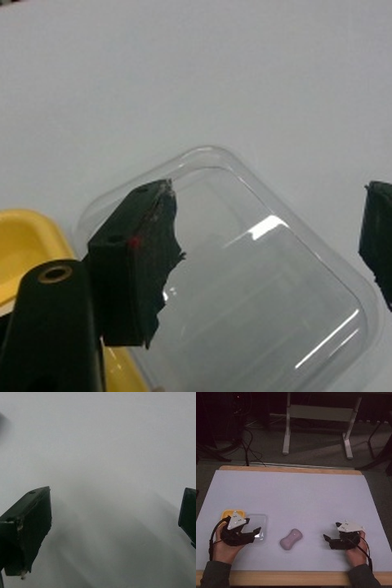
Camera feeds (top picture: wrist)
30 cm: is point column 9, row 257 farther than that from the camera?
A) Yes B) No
B) No
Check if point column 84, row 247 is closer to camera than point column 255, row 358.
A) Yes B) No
B) No
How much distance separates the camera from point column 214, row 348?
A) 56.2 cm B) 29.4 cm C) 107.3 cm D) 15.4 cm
D) 15.4 cm
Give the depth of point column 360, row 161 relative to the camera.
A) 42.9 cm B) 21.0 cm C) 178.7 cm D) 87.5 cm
B) 21.0 cm
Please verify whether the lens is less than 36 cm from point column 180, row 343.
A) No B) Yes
B) Yes
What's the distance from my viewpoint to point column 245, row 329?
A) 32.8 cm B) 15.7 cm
B) 15.7 cm
